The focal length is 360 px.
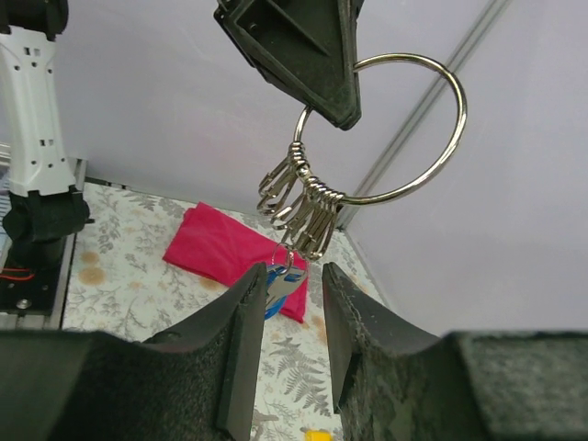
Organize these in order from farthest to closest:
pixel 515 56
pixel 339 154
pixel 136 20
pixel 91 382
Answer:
1. pixel 339 154
2. pixel 515 56
3. pixel 136 20
4. pixel 91 382

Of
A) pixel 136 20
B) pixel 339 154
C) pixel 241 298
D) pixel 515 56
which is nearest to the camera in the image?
pixel 241 298

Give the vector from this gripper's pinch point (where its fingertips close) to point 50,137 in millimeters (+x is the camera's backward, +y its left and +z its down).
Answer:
(-299, 310, -129)

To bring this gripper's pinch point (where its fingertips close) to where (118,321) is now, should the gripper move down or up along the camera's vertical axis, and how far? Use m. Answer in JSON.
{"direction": "down", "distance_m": 0.129}

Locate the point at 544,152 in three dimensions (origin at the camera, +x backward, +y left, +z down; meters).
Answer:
(-0.691, -0.480, -0.141)

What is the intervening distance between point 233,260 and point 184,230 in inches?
4.66

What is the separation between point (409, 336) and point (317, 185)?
106 mm

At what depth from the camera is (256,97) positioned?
0.81 m

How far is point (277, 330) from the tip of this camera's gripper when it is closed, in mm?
570

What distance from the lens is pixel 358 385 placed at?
0.06m

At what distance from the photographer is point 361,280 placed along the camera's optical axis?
0.96m

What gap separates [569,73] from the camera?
0.67 m

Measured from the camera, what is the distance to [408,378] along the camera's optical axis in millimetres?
45

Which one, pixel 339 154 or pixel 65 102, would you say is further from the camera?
pixel 339 154

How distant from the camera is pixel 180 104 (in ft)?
2.52

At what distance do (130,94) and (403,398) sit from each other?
81.4cm

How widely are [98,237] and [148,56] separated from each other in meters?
0.36

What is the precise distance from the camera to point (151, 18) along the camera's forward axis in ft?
2.12

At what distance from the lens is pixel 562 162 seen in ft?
2.17

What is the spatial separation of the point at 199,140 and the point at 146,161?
13.3 centimetres

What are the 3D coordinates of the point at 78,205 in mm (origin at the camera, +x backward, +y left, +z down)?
(-498, 305, -27)

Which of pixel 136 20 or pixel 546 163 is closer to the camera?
pixel 136 20

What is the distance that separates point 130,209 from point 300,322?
419 millimetres

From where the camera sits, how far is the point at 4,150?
0.69m

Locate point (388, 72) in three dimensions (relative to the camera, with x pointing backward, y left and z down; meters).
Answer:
(-0.863, -0.219, -0.368)

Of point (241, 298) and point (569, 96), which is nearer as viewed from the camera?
point (241, 298)

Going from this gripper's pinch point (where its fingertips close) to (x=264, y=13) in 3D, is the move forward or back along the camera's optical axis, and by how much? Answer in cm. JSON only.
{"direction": "forward", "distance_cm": 4.3}
